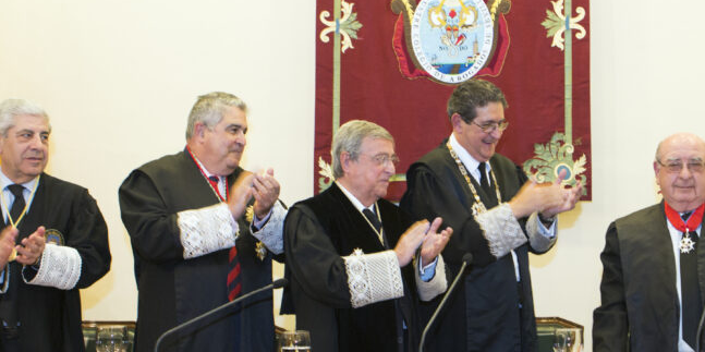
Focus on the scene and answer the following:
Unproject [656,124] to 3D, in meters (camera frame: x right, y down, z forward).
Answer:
(1.59, -0.27, 5.26)

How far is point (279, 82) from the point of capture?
557 cm

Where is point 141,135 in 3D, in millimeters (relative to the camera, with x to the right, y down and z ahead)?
(-1129, -214, 5648)

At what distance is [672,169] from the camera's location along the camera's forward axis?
11.6ft

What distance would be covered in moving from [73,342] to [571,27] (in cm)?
292

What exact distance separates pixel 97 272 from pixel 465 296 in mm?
1354

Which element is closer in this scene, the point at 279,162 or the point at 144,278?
the point at 144,278

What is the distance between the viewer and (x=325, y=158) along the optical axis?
535cm

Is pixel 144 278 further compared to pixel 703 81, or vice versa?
pixel 703 81

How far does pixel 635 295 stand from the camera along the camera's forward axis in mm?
3519

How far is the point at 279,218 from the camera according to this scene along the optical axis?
369 cm

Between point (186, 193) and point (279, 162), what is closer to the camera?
point (186, 193)

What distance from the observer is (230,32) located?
5.64 m

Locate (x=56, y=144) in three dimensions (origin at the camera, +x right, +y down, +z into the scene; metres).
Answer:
(-1.59, -0.17, 5.71)

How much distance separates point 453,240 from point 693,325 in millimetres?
889

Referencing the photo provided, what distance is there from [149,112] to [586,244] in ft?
8.01

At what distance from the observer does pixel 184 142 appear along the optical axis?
567 centimetres

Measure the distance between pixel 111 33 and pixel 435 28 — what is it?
1767 millimetres

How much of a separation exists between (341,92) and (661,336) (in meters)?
2.47

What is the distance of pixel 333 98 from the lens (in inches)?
213

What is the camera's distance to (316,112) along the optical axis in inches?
213
